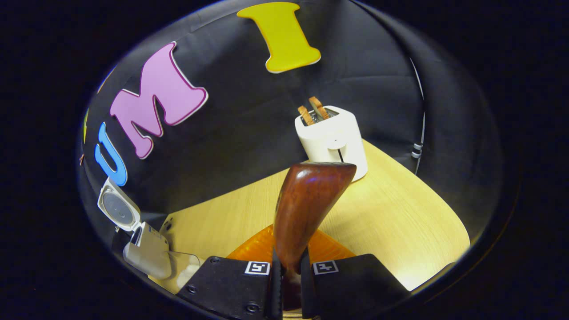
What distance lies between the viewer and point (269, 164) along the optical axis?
465mm

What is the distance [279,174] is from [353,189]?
0.256 m

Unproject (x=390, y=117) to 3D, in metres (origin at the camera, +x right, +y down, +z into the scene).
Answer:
(0.346, -0.174, 0.356)

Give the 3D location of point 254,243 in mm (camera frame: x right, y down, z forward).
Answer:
(-24, 71, 95)

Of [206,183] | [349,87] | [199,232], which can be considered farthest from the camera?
[206,183]

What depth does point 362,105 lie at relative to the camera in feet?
1.191

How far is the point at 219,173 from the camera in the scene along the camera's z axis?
445 millimetres

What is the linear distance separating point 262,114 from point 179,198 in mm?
538

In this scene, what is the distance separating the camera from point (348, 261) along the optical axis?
62mm

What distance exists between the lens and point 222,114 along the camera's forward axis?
1.064ft

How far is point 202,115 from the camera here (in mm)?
305

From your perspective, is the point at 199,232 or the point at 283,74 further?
the point at 199,232

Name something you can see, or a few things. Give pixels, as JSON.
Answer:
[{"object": "wooden spoon", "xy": [306, 209]}]

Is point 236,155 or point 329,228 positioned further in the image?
point 236,155

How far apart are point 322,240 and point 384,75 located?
493 millimetres

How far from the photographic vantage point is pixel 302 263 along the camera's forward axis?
72 mm

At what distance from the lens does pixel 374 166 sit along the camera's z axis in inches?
11.88

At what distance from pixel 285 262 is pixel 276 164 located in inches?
15.84
